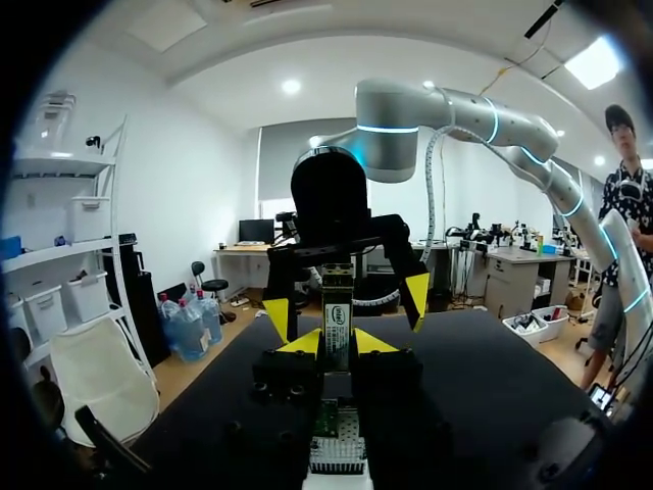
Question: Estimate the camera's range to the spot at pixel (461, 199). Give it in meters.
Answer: 2.60 m

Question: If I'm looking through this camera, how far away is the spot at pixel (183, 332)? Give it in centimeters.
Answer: 125 cm

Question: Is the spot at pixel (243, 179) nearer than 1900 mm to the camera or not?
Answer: no

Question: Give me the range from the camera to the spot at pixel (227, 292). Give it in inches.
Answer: 106 in

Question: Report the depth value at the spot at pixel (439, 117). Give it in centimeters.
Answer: 25 cm

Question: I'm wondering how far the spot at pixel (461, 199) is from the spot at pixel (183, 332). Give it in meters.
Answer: 3.50 m

